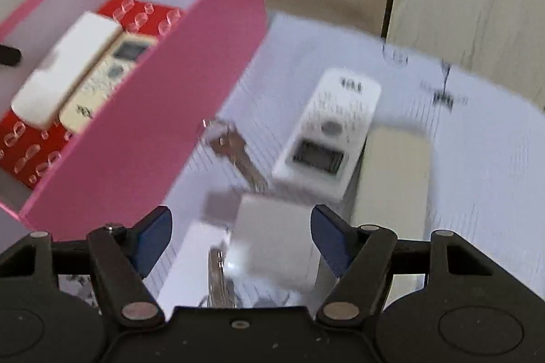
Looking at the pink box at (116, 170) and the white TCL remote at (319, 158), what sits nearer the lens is the pink box.
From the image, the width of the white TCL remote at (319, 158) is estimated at 5 centimetres.
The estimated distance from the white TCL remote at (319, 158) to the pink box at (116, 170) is 14 centimetres.
